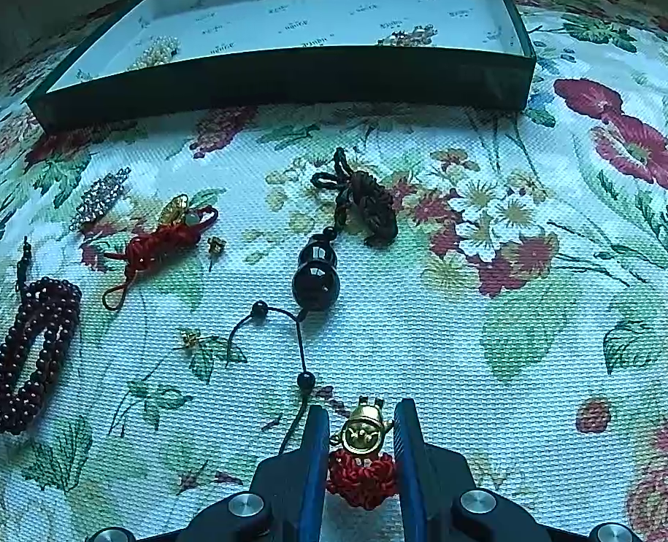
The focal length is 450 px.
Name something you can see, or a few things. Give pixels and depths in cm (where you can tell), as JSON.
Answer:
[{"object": "red knotted charm", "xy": [361, 480], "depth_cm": 10.6}, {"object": "small gold pendant", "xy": [363, 432], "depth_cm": 11.6}, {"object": "cord", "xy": [366, 206]}]

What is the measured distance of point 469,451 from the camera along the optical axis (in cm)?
12.6

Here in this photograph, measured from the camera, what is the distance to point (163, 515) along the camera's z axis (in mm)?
124

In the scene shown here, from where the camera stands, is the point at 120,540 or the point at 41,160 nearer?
the point at 120,540

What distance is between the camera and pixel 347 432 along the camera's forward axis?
117mm

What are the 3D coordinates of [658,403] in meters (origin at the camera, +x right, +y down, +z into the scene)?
(0.114, 0.045, 0.122)

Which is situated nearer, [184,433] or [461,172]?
[184,433]

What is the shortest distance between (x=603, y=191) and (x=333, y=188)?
0.13 metres

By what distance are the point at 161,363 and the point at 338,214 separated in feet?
0.30

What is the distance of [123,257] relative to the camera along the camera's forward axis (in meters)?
0.19

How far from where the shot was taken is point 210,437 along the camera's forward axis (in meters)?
0.14

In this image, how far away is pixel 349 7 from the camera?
0.32 meters

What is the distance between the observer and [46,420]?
5.82 inches

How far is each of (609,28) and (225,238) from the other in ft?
1.18

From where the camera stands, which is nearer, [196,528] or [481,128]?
[196,528]

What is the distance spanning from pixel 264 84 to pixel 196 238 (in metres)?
0.10

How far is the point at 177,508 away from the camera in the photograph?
0.12 metres

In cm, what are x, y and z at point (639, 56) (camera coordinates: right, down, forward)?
(23.5, -17.7, 26.3)
